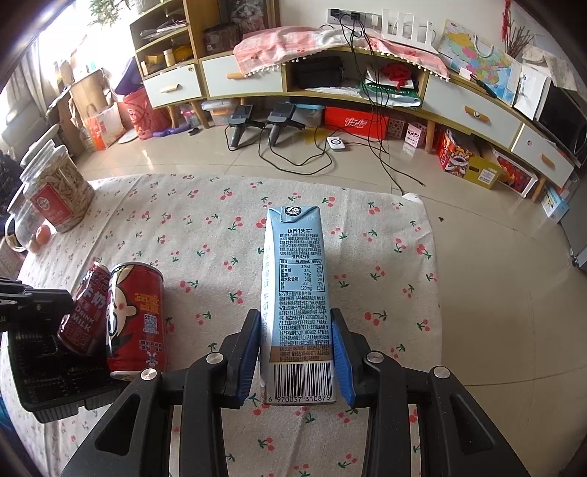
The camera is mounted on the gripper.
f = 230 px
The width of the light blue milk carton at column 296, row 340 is 34 mm.
